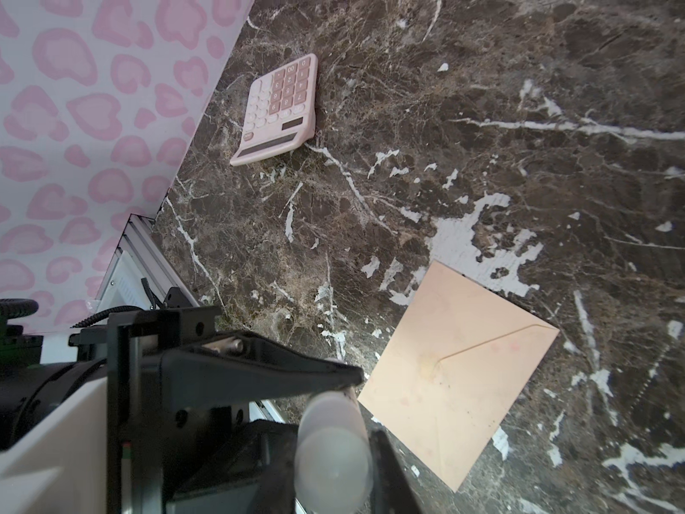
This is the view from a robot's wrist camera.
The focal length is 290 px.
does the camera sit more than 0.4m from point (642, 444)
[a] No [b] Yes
[a]
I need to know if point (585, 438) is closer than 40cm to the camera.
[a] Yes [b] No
[a]
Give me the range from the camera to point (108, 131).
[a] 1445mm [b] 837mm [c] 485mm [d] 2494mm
[c]
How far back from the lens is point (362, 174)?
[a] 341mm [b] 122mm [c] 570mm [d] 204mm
[a]
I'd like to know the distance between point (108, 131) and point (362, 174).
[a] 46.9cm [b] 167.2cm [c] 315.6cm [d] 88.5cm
[a]
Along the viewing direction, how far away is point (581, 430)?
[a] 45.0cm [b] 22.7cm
[b]
